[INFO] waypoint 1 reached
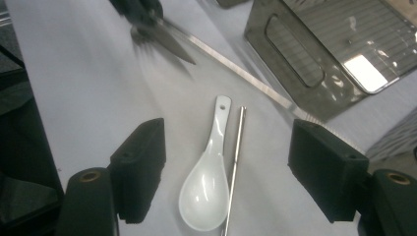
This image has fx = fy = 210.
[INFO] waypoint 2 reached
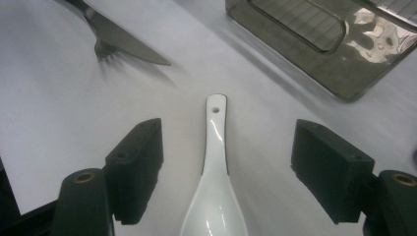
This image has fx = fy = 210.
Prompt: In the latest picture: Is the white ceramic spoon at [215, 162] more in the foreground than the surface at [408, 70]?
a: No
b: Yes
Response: b

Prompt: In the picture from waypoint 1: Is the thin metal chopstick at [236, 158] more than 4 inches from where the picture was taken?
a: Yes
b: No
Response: a

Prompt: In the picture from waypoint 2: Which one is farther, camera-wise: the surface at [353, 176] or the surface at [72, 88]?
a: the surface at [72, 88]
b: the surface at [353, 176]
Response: a

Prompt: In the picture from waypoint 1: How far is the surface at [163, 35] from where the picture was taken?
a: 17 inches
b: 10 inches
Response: b

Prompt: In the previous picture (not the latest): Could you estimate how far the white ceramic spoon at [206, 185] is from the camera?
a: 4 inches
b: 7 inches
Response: b

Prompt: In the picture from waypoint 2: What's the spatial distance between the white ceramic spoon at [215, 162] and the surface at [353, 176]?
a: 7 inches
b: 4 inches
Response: b

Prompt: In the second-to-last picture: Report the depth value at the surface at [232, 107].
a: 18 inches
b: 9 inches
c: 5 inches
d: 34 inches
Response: b

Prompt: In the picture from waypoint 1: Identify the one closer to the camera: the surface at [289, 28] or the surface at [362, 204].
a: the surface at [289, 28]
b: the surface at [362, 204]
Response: b

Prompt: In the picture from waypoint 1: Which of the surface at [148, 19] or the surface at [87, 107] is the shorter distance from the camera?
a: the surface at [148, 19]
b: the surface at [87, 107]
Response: a

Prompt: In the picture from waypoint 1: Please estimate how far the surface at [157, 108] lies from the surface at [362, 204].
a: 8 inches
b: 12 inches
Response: a

